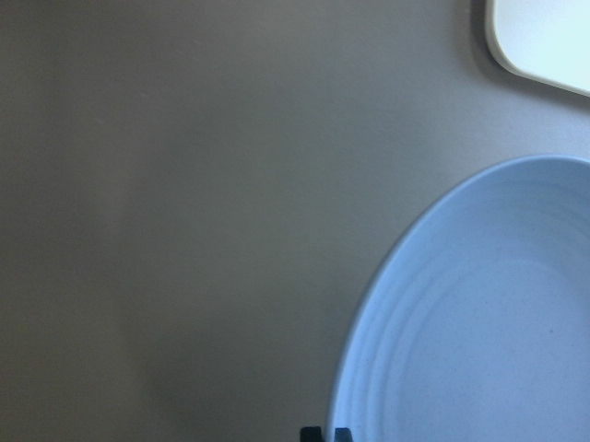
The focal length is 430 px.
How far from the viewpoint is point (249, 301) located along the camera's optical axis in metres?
0.246

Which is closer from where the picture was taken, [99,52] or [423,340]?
[423,340]

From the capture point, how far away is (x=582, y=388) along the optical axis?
0.700 feet

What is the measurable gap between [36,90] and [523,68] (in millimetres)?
336

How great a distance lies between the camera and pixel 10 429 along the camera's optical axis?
0.645 ft

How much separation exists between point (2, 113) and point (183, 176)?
3.47 inches

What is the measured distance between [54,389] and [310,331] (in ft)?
0.449

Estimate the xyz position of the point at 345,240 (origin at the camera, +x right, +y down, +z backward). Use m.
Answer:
(0.032, 0.011, -0.273)

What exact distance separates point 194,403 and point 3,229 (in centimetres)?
12.9

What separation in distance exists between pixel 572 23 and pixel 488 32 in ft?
0.327

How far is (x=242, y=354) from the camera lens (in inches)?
9.56

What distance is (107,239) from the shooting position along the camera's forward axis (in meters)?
0.217

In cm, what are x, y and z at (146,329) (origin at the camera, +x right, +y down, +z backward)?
(-7.7, 5.5, -22.3)

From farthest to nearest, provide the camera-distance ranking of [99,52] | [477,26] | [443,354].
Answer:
[477,26], [99,52], [443,354]

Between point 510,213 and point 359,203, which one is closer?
point 510,213

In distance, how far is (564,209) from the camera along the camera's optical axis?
0.672 ft

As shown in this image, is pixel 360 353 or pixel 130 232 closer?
pixel 360 353

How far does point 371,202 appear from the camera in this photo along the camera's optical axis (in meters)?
0.282

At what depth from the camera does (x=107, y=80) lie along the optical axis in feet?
0.722

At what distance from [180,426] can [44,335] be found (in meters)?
0.083

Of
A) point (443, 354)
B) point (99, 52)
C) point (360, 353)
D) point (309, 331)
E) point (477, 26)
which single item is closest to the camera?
point (360, 353)

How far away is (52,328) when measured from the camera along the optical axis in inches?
8.09

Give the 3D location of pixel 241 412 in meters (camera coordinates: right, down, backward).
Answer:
(-0.030, 0.107, -0.241)
